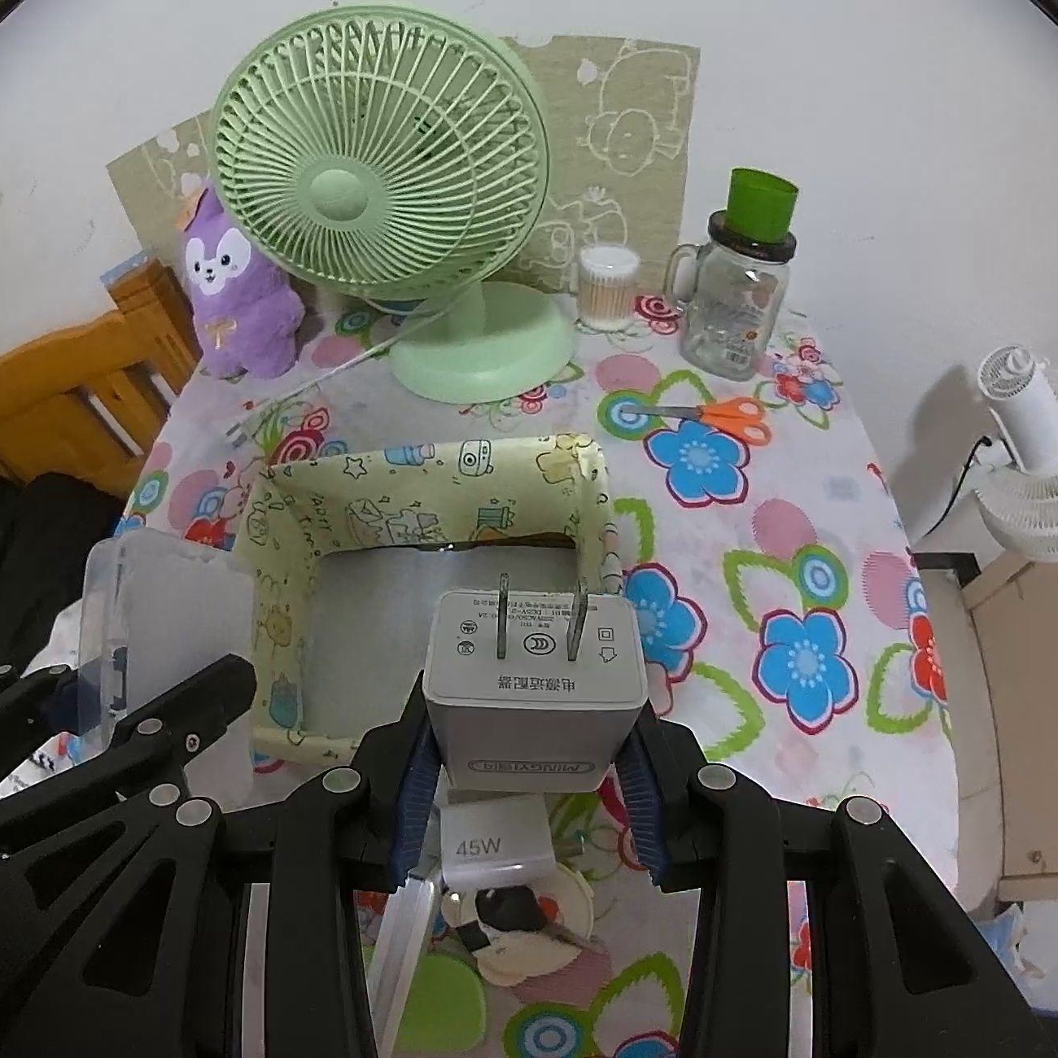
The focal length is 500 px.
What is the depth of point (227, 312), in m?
0.379
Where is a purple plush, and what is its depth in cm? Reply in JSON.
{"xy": [238, 294], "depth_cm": 37.0}
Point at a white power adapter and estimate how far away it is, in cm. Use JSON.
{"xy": [535, 664], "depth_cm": 8.8}
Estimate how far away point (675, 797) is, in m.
0.072
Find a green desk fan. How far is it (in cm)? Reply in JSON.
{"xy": [385, 204], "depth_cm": 21.4}
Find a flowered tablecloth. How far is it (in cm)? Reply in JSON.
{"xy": [776, 522], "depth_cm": 33.6}
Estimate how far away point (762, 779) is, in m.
0.254
